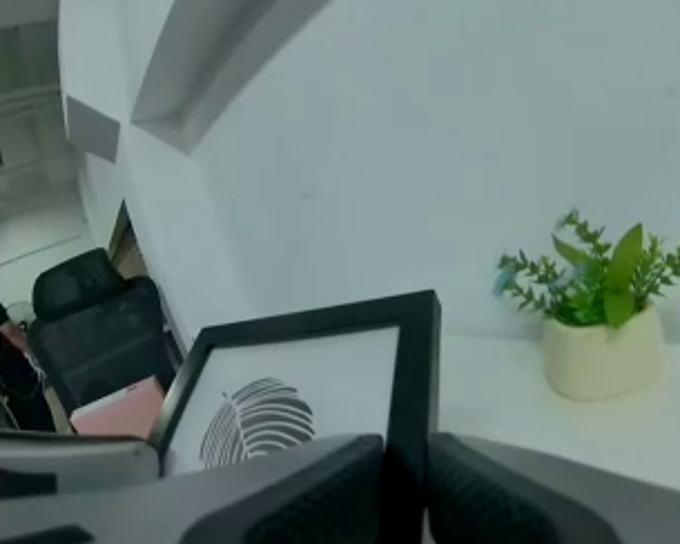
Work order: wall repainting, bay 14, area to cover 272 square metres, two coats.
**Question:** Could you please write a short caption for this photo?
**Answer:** A black-framed leaf print sits at a gripper's fingers, near a leafy plant on a white surface.

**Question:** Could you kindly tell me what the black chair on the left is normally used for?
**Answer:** It is normally used for sitting on.

**Question:** The spot at column 609, row 146 is how far from the camera (mm)? Number only.
**Answer:** 268

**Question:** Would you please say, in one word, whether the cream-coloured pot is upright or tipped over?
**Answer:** Upright.

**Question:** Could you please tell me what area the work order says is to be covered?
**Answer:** The work order gives an area of 272 square metres.

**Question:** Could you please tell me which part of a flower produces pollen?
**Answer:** The anther.

